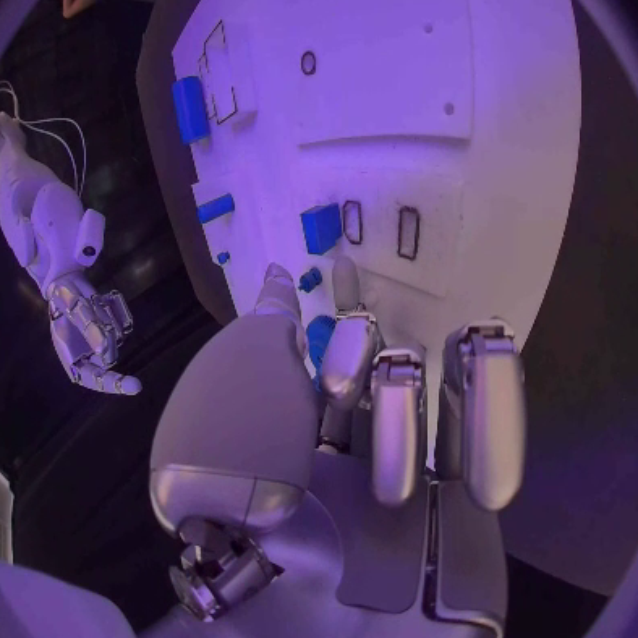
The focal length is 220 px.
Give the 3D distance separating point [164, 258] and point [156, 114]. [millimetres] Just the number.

804

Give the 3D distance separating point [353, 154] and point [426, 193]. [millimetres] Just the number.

46

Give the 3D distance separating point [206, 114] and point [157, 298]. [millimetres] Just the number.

1046

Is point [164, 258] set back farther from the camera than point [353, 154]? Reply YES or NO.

YES

